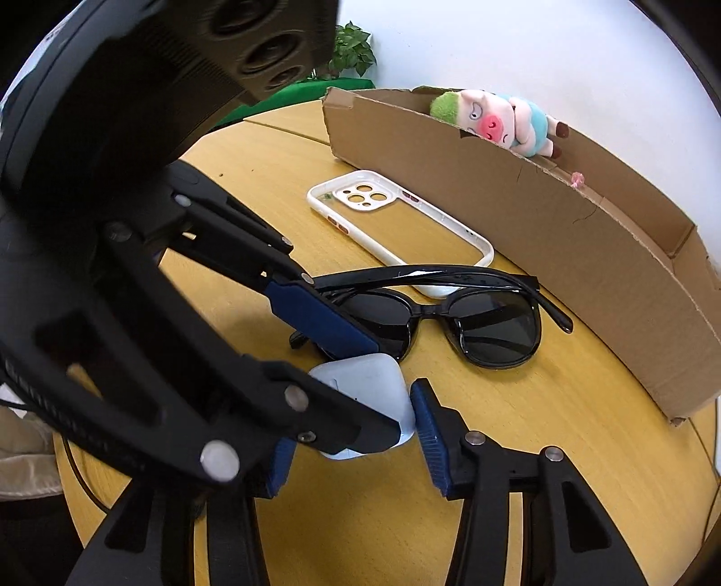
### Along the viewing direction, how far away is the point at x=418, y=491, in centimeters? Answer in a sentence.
The point at x=418, y=491 has a depth from the camera of 9.8 cm.

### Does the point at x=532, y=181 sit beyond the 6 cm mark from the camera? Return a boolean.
true

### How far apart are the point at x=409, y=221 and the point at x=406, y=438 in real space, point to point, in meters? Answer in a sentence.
The straight-line distance between the point at x=409, y=221 and the point at x=406, y=438 is 0.163 m.

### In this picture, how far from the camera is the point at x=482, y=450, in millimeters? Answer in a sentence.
In camera coordinates, the point at x=482, y=450 has a depth of 67 mm.

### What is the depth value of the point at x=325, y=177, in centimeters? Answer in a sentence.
Along the camera's viewing axis, the point at x=325, y=177 is 25.8 cm out.

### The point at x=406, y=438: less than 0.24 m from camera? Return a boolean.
true

